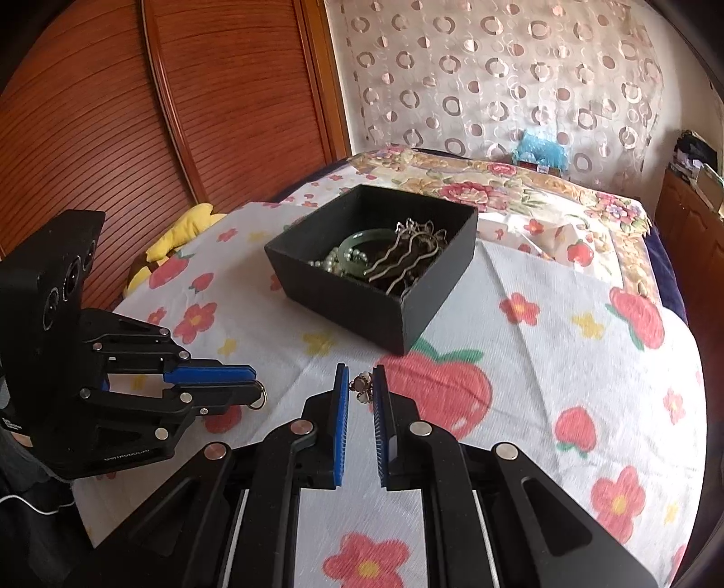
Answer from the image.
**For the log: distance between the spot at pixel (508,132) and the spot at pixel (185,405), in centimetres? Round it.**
About 208cm, straight-line.

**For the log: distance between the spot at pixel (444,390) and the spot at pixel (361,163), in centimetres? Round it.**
About 120cm, straight-line.

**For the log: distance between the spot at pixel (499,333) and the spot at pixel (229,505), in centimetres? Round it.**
About 19cm, straight-line.

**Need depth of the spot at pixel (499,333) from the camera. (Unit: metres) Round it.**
The camera is 0.19m from the spot at pixel (499,333).

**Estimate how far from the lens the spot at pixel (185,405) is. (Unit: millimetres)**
Roughly 118mm.

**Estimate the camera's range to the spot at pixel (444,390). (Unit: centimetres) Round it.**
Around 16cm.

